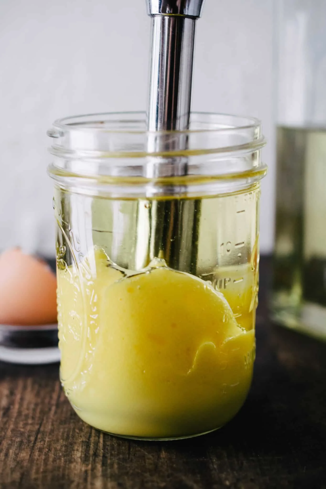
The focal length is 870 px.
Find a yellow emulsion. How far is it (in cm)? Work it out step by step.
Location: (149, 349)
Opposite edges: (58, 296), (242, 403)
Size in the image = sqrt((242 - 58)**2 + (403 - 296)**2) = 213 px
Actual size ~ 8.4 cm
Depth = focal length * actual size / size in the image = 870 * 8.4 / 213 = 34.3 cm
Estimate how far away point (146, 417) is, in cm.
34.7
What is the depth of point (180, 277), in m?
0.340
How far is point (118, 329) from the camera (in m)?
0.342
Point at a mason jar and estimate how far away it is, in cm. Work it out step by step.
Location: (158, 269)
Opposite edges: (141, 113), (158, 438)
Size in the image = sqrt((158 - 141)**2 + (438 - 113)**2) = 325 px
Actual size ~ 13.0 cm
Depth = focal length * actual size / size in the image = 870 * 13.0 / 325 = 34.8 cm
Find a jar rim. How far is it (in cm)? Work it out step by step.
Location: (156, 150)
Opposite edges: (50, 150), (260, 150)
Size in the image = 260 - 50 = 210 px
Actual size ~ 8.4 cm
Depth = focal length * actual size / size in the image = 870 * 8.4 / 210 = 34.8 cm
